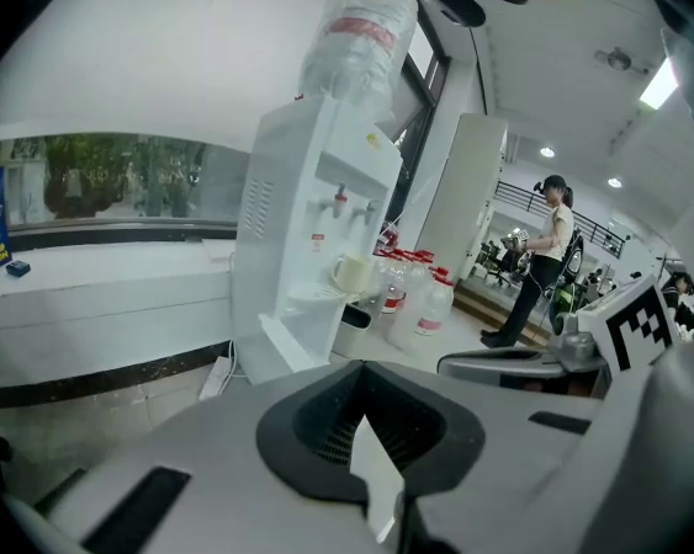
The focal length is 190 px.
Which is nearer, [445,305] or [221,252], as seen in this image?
[221,252]

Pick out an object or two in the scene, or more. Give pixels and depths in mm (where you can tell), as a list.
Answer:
- person [539,259]
- cup [350,275]: 463 mm
- upturned bottle [358,30]
- white water dispenser [321,233]
- white door panel [295,340]

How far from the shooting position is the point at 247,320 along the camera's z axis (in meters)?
0.493

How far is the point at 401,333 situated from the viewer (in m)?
1.022

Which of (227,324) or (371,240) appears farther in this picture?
(227,324)

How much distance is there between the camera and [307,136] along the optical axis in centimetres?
26.3

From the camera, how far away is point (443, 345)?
3.894 feet

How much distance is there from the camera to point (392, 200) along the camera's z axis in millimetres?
1669

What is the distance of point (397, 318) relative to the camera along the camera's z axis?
41.91 inches

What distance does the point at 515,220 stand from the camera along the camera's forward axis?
16.643 ft

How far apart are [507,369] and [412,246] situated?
5.313ft

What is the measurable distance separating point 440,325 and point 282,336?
92.2 centimetres

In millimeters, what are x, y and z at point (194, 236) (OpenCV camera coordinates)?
(-625, -158, 641)

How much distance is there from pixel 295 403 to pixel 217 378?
701 mm

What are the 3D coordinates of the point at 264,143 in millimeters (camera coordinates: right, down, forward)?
(-196, -306, 358)

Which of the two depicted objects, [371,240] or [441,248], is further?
[441,248]

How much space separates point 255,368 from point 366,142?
667 mm

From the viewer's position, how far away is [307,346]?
2.474 feet
